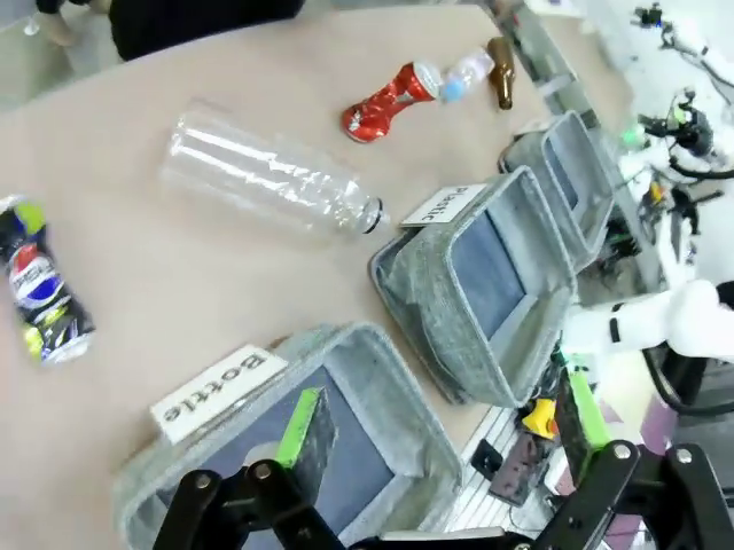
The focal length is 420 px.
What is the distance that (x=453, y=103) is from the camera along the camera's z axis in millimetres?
644

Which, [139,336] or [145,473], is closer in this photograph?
[145,473]

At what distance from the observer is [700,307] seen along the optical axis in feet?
2.110

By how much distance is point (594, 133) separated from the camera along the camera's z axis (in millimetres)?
1562

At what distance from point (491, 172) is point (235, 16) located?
47.4 centimetres

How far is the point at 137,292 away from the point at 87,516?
0.665 ft

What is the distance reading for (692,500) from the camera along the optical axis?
0.063 metres

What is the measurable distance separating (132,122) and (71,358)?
233 millimetres

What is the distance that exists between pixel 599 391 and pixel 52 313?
1088mm

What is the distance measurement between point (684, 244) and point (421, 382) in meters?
2.322

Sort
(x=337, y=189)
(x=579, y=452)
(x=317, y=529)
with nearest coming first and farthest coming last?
(x=317, y=529) < (x=579, y=452) < (x=337, y=189)

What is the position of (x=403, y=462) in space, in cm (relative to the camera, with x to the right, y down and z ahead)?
(4.0, 20.0, 42.8)

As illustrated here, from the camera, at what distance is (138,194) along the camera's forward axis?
338 mm

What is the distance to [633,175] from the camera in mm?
1546

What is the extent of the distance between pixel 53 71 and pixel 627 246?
2.495 metres

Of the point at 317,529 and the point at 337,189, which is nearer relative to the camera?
the point at 317,529

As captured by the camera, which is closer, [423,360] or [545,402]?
[423,360]

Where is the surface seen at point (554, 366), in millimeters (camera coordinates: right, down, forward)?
(431, 196, 879)

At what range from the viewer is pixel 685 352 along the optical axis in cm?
66.7

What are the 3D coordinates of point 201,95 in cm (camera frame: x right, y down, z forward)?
(-17.7, -19.9, 39.1)

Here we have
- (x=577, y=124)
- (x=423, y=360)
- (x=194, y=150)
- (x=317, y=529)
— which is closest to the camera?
(x=317, y=529)

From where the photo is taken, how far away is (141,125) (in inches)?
13.72

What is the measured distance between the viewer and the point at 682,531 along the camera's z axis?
6.3cm
